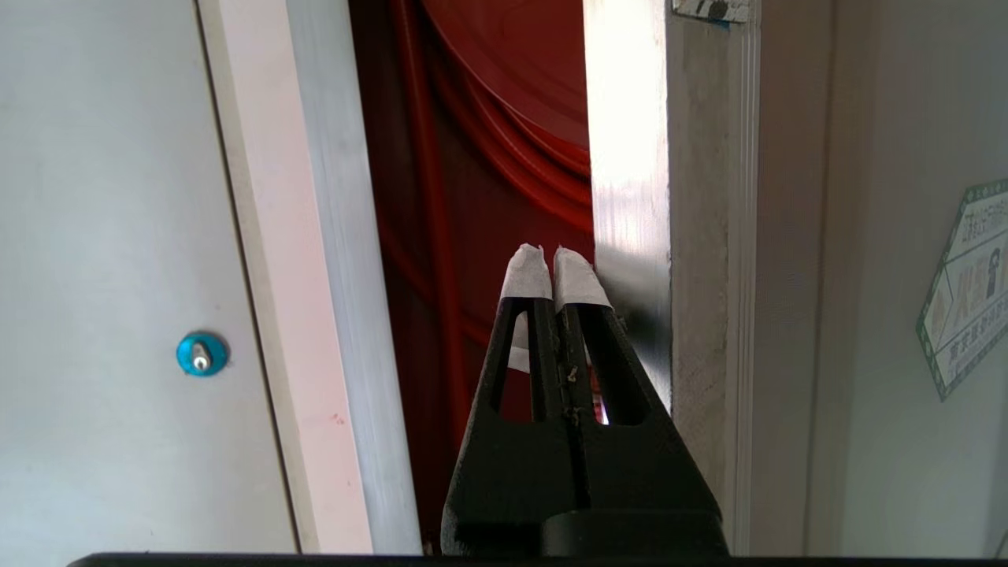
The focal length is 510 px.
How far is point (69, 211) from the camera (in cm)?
50.0
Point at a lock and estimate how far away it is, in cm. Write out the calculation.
Pixel: (201, 353)
Endpoints: (202, 331), (202, 376)
Span in pixels = 376 - 331 = 45 px
Real span ≈ 4.8 cm
Depth = focal length * real span / span in pixels = 510 * 4.8 / 45 = 54.4 cm
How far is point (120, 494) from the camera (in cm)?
54.5
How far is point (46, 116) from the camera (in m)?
0.484
